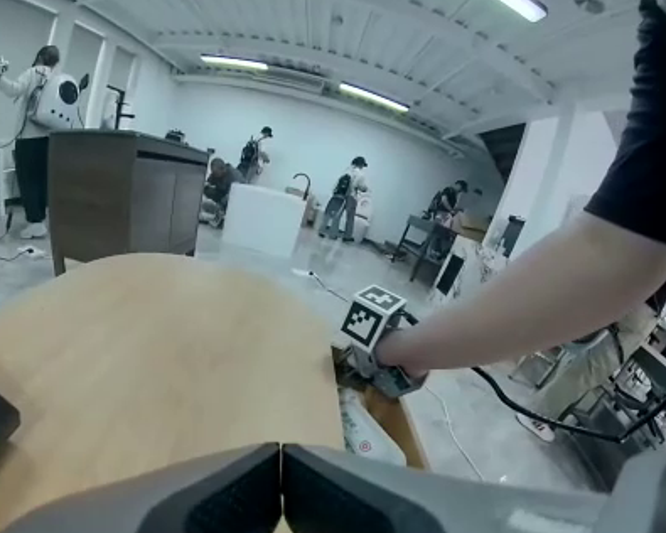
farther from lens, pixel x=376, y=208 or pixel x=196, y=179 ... Pixel x=376, y=208
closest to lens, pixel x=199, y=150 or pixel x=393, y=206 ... Pixel x=199, y=150
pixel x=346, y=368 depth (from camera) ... 1.3 ft
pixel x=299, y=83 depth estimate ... 14.4 ft
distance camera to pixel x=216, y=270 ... 1.8 ft
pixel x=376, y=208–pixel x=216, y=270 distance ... 16.7 ft
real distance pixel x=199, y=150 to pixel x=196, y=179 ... 0.6 ft
